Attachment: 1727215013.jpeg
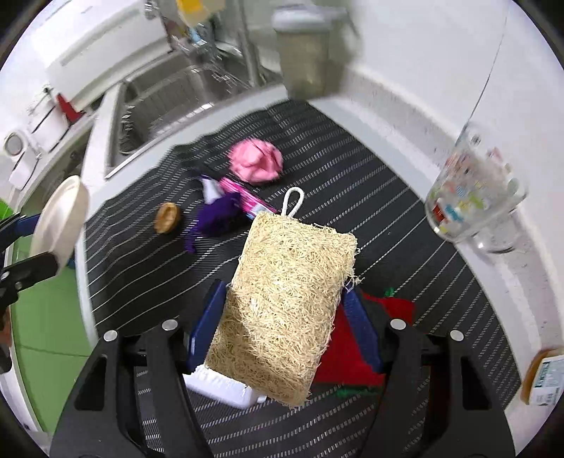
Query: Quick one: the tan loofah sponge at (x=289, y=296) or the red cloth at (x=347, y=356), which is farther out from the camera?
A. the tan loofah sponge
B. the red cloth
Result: B.
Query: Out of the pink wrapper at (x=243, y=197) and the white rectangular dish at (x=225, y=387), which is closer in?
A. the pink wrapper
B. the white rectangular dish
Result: B.
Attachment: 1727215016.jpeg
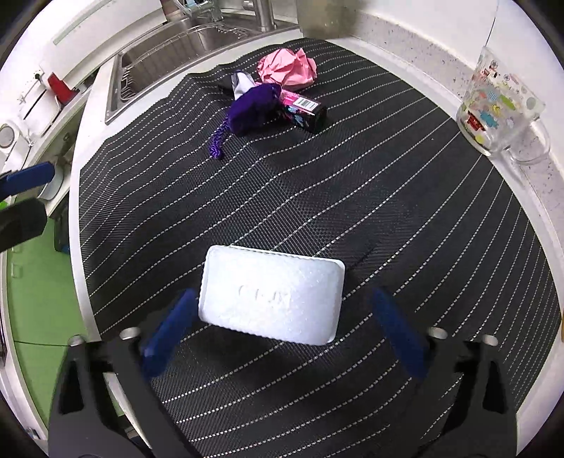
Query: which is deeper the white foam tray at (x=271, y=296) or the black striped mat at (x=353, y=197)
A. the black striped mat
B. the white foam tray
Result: A.
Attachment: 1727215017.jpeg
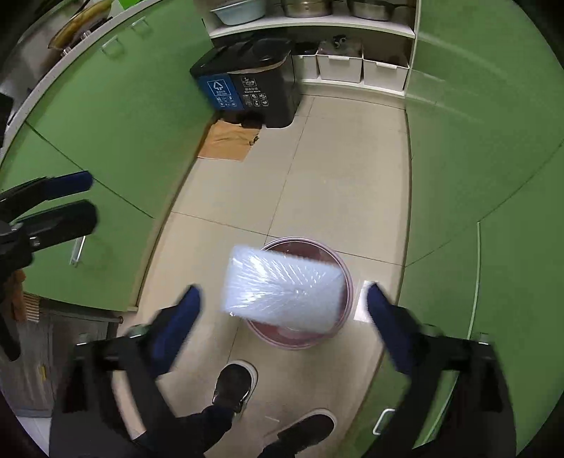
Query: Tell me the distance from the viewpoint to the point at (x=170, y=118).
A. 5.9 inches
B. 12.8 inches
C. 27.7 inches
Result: C.
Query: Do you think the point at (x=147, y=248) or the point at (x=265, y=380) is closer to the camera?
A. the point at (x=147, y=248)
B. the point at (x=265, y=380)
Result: B.
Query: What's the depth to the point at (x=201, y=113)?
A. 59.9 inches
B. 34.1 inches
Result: B.
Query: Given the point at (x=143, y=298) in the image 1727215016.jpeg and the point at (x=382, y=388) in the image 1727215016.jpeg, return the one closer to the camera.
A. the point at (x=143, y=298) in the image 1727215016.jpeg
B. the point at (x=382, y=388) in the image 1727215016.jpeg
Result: B.
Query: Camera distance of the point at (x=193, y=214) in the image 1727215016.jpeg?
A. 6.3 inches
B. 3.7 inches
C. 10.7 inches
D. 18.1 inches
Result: A.
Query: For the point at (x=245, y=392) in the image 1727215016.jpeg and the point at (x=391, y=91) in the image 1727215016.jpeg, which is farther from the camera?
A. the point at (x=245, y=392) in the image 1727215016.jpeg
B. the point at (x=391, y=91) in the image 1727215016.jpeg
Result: B.
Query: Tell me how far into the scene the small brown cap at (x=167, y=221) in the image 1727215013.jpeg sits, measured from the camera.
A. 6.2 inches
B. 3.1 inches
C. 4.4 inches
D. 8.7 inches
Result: D.
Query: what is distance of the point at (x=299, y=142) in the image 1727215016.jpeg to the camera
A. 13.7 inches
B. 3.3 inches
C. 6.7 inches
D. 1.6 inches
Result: C.
